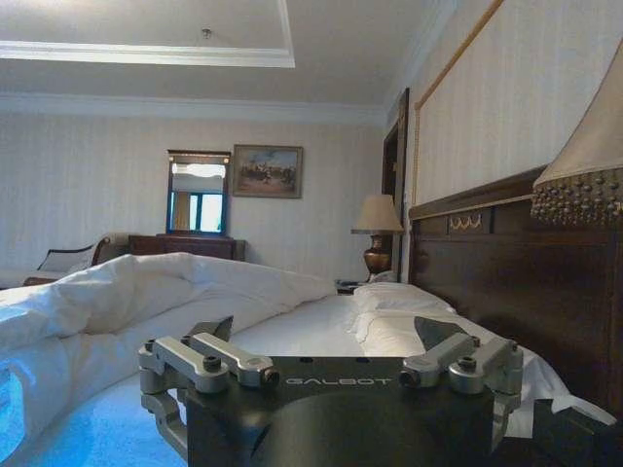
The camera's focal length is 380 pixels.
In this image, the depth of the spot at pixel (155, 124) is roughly 14.2 feet.
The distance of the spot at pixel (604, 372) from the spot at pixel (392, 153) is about 11.4 feet.
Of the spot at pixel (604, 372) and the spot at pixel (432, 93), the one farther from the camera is the spot at pixel (432, 93).
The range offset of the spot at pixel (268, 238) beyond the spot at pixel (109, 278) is 10.9 feet.
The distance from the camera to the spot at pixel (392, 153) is 13.3 feet.
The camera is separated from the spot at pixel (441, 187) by 7.0 feet.
